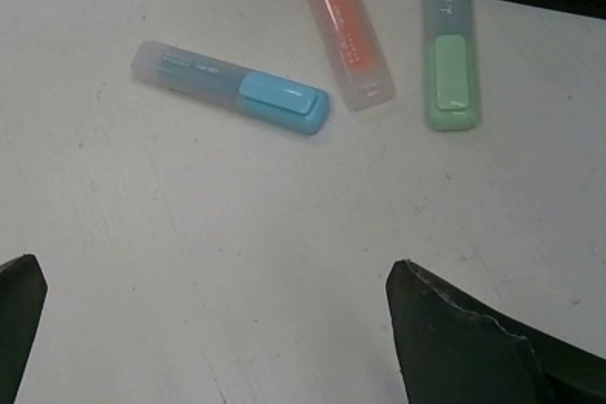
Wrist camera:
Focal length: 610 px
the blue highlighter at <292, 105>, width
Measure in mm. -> 23 mm
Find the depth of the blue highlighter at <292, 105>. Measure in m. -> 0.305 m
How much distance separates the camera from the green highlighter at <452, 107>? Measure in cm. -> 28.2 cm
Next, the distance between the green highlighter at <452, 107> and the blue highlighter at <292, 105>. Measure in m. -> 0.077 m
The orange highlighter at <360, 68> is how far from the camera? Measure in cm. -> 30.5 cm
